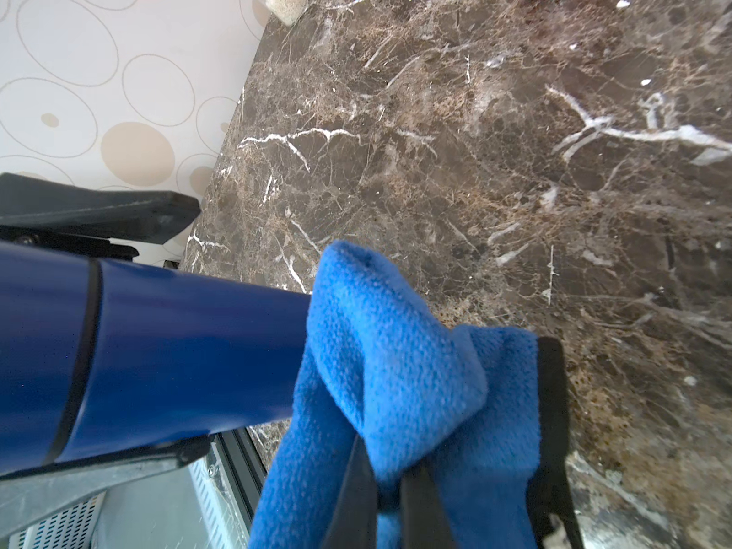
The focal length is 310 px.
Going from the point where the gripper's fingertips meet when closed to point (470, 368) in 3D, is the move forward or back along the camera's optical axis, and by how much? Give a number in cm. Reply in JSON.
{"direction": "back", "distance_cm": 2.3}

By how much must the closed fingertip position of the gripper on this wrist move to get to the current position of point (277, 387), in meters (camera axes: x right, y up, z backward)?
(-0.046, 0.005, -0.041)

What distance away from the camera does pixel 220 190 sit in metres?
0.561

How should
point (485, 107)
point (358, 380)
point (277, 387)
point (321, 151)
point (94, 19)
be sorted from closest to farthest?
1. point (358, 380)
2. point (277, 387)
3. point (485, 107)
4. point (321, 151)
5. point (94, 19)

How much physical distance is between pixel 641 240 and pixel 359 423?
7.00 inches

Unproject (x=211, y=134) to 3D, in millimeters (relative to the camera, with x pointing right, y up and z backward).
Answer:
(-307, 262, -641)

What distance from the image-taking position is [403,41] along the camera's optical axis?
1.023 ft

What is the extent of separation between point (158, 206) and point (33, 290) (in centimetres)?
5.3

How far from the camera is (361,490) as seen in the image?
69mm

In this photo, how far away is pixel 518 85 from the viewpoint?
22.0 cm

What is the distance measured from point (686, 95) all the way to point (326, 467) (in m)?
0.243

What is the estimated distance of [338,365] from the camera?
0.289ft

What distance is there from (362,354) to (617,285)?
0.162m

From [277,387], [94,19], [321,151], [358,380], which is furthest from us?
[94,19]

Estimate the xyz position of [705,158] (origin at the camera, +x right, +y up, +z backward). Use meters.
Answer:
(0.176, 0.056, -0.145)

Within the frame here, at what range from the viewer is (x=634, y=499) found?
5.64 inches

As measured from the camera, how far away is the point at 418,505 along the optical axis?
64 millimetres

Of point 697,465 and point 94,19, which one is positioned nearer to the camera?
point 697,465

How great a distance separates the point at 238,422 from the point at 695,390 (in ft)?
0.691

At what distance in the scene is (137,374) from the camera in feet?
0.348

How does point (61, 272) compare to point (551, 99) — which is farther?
point (551, 99)

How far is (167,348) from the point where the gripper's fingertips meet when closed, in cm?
8.2

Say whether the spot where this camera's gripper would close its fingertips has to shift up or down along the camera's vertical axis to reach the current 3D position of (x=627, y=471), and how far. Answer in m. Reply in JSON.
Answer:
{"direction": "down", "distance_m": 0.044}

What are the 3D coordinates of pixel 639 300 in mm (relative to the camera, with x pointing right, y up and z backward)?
(147, -13, -154)

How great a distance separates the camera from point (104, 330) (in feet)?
0.335

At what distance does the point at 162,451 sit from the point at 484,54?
1.034ft

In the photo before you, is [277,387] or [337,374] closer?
[337,374]
